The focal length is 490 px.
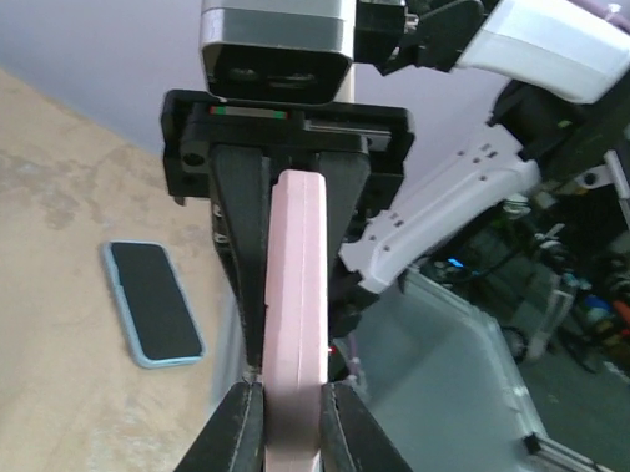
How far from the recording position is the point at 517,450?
0.761 m

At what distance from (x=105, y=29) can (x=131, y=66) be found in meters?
0.057

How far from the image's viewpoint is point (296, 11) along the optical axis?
0.128 m

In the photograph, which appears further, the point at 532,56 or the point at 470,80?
the point at 470,80

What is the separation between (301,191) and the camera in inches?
4.82

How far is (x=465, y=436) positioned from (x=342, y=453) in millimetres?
718

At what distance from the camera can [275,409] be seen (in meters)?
0.091

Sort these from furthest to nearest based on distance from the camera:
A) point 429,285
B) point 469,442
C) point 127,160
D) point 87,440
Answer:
point 429,285, point 469,442, point 127,160, point 87,440

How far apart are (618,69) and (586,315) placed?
3.938 metres

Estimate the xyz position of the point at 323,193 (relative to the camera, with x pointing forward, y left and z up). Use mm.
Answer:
(124, -2, 11)

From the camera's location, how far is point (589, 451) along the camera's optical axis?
2.691 meters

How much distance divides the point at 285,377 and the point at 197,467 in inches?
1.28

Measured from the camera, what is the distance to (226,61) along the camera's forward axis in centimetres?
13.6

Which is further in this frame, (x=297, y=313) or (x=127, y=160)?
(x=127, y=160)

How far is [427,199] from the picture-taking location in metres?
0.471

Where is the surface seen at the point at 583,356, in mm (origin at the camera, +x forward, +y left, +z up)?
(3761, -2012, -910)

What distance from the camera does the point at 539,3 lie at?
306 millimetres

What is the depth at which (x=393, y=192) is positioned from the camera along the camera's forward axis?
0.220m

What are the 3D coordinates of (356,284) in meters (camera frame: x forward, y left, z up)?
(0.482, -0.040, -0.048)

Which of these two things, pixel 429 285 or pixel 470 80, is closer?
pixel 470 80

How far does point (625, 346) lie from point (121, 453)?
14.447ft

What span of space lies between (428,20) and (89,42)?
0.574 meters

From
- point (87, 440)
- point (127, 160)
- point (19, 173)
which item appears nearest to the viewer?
point (87, 440)
